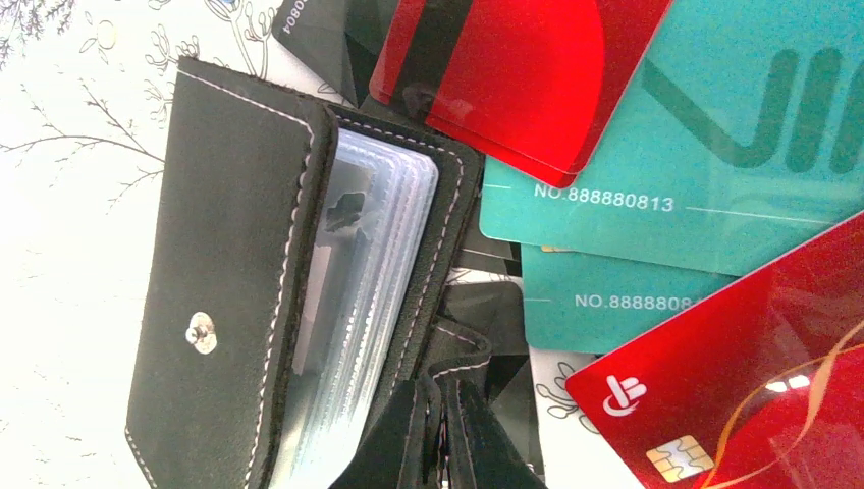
[request] In normalised coordinates running from -1 at the left edge to +1 at the right edge, is the teal card near <598, 297>'s horizontal coordinate negative or positive?
[reply] Positive
[request] Cutting away the image from the bottom up, is the teal card near <598, 297> gone before the red credit card near <508, 70>?
[reply] Yes
[request] Would the NumPy slice img[:, :img.shape[1] // 2] include the part of the card holder near <253, 134>?
[reply] Yes
